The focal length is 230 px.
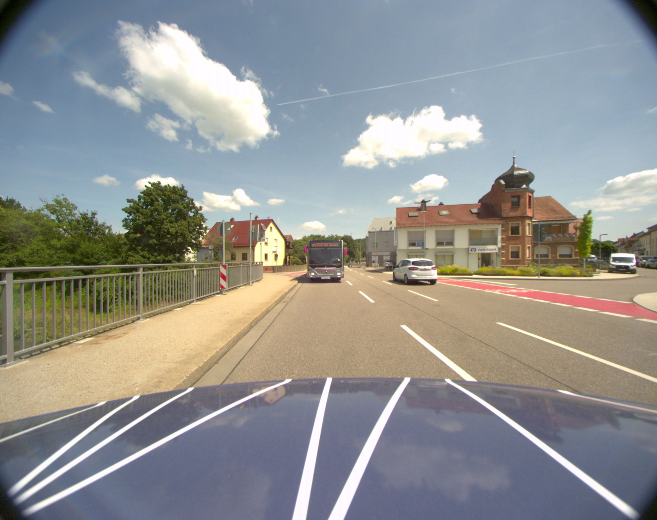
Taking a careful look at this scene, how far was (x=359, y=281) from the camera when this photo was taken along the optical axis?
1750 centimetres

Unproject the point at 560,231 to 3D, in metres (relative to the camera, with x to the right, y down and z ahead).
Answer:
(28.98, -3.92, 28.96)

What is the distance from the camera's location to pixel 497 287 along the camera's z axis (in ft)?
42.3

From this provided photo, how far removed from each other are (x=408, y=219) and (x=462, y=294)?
74.8 ft

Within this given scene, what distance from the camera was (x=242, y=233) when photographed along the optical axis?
131 ft

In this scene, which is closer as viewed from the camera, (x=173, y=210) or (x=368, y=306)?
(x=368, y=306)

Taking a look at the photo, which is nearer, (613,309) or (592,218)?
(613,309)

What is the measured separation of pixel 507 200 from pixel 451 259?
9190mm

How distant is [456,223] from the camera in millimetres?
28785

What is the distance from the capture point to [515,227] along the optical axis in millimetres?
31627

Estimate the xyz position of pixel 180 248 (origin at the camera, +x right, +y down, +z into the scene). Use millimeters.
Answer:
(-17473, -1641, 27001)

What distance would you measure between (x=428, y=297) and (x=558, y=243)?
2942 cm

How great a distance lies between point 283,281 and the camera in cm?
1641

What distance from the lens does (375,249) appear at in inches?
2156

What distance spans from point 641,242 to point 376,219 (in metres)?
73.2

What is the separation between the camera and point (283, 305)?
8912mm

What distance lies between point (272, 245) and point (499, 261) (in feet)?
111

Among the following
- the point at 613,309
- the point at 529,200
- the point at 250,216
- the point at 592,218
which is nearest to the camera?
the point at 613,309

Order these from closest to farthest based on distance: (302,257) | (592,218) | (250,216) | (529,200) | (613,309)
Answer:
1. (613,309)
2. (250,216)
3. (592,218)
4. (529,200)
5. (302,257)

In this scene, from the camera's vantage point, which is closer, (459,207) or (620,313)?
(620,313)

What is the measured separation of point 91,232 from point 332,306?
41.9 m

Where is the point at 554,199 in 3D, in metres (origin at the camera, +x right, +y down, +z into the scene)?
(31.23, -8.72, 32.12)

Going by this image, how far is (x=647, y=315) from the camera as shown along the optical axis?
20.1 feet
